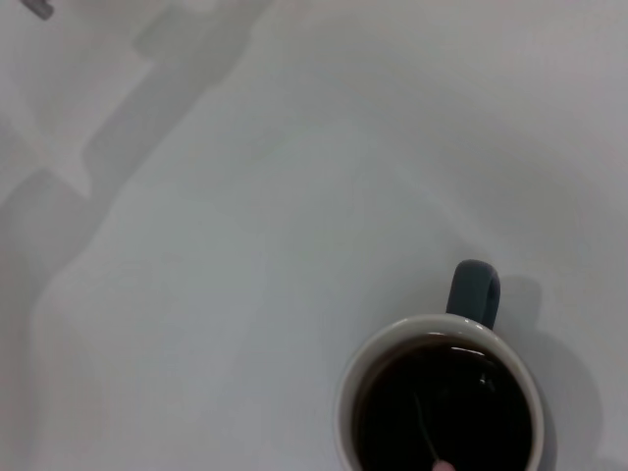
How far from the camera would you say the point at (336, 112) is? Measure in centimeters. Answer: 40.6 centimeters
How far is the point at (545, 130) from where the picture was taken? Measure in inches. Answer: 14.0 inches
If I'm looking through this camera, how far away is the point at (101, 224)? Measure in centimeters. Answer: 42.5 centimeters
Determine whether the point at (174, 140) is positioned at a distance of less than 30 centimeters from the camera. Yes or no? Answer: no
